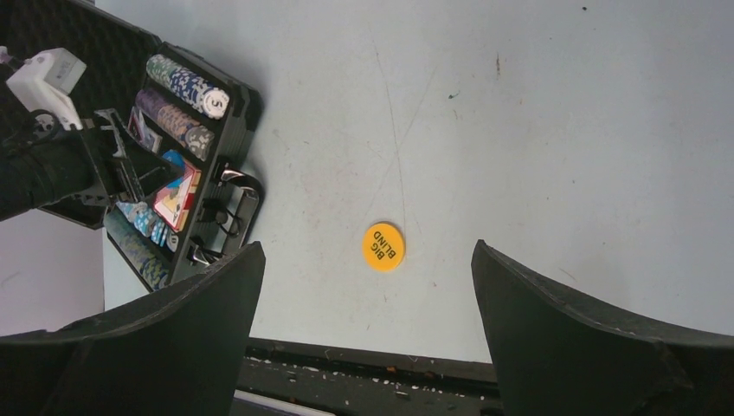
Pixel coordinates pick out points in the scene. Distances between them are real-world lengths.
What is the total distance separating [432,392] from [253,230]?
299 millimetres

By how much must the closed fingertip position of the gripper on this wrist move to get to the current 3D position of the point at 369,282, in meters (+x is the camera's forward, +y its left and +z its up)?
(0.256, -0.001, -0.064)

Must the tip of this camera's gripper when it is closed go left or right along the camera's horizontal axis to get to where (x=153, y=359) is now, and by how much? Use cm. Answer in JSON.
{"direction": "left", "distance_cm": 4.1}

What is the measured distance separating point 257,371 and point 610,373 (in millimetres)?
507

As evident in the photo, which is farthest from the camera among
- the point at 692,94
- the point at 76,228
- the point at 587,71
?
the point at 76,228

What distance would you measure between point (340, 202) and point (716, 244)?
12.76 inches

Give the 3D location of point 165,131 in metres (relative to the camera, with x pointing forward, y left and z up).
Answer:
(0.505, 0.279, 0.105)

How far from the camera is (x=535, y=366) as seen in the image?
9.3 cm

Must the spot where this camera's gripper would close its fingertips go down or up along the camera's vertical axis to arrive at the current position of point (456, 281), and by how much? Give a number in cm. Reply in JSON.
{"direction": "down", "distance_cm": 5.2}

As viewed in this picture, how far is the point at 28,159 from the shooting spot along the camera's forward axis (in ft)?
1.095

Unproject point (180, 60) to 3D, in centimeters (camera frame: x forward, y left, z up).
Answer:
(50.6, 25.9, 20.2)

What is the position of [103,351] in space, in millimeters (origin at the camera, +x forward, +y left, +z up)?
(59, 43, -23)

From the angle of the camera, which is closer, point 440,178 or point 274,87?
point 440,178

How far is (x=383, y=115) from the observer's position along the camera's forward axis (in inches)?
15.65

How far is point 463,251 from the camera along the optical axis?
35.0cm

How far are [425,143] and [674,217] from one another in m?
0.208

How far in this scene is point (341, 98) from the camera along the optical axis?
0.428 meters

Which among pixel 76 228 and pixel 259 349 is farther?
pixel 76 228

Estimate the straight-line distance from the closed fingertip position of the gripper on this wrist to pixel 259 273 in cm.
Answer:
4.2

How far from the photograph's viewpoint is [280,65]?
481 mm

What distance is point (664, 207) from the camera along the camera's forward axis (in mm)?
270

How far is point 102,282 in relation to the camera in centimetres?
80.6

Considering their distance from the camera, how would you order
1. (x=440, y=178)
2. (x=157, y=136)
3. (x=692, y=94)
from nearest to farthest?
1. (x=692, y=94)
2. (x=440, y=178)
3. (x=157, y=136)

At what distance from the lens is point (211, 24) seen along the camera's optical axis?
559 mm

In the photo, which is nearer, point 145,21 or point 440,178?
point 440,178

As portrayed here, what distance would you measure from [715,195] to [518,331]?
0.833ft

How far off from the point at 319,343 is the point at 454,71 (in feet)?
1.095
